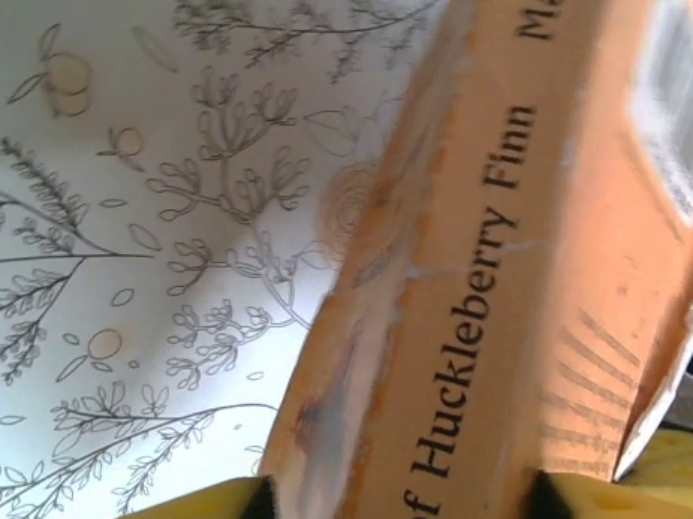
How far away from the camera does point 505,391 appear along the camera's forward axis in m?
0.073

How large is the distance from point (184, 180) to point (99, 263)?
0.103 feet

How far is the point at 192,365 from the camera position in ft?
0.609

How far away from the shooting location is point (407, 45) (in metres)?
0.210

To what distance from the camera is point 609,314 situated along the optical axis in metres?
0.108

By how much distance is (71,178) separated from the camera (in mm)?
143

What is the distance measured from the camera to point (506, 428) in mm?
73

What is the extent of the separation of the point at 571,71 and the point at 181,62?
105mm

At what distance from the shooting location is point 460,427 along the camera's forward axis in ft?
0.239

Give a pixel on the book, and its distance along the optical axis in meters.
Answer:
[508, 302], 0.075 meters

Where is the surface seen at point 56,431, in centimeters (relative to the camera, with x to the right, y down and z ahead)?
(-7.8, 4.6, 16.0)

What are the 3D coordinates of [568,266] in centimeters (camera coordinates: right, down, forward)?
(3.3, 0.1, 8.4)

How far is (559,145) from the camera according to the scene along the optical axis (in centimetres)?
7.9

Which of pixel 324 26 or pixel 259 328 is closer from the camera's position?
pixel 324 26

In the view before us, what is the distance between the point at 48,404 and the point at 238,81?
3.94 inches

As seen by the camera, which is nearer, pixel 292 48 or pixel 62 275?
pixel 62 275

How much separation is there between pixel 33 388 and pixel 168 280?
0.142ft

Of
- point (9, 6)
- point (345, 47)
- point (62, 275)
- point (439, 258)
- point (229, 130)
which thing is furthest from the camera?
point (345, 47)
